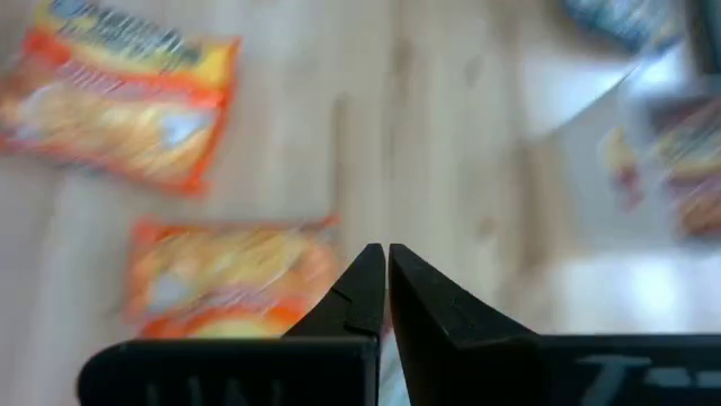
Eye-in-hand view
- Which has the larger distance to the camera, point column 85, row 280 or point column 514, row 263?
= point column 514, row 263
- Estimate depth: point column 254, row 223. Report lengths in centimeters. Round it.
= 26
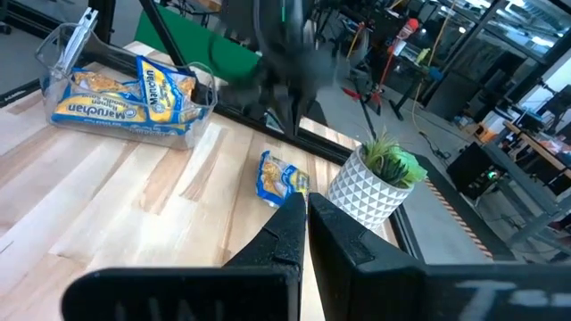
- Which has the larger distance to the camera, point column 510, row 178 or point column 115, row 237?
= point column 510, row 178
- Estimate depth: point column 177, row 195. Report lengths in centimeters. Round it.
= 44
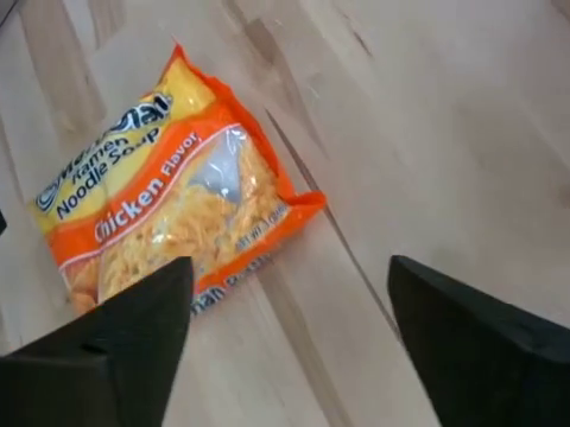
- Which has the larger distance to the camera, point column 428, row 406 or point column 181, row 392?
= point column 181, row 392
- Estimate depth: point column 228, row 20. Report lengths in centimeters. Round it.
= 21
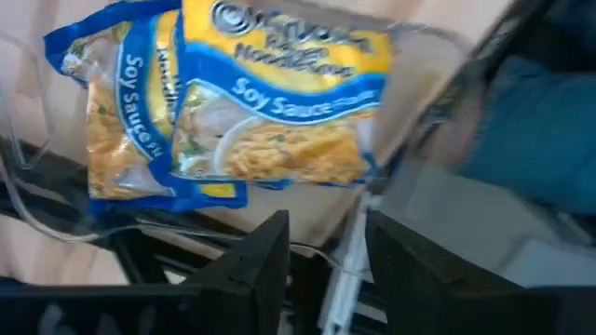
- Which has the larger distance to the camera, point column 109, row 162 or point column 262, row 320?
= point column 109, row 162
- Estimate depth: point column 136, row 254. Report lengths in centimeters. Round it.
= 23
